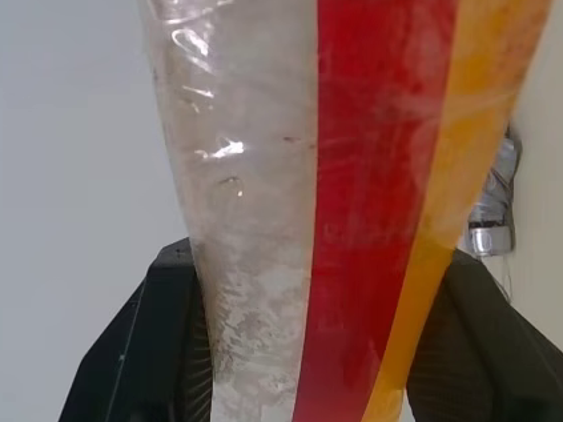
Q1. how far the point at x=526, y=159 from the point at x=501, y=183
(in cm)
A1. About 2.8 centimetres.

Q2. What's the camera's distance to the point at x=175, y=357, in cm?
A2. About 6.2 centimetres.

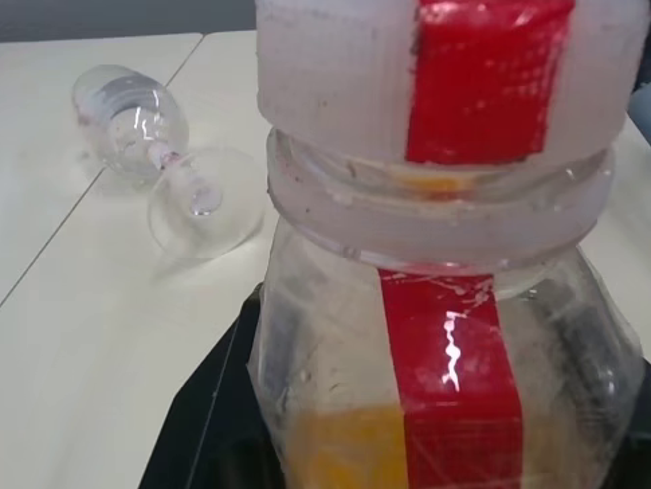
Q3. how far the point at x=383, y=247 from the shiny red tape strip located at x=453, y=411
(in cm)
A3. About 1.9 centimetres.

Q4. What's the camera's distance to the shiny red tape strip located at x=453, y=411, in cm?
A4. About 5.5 centimetres.

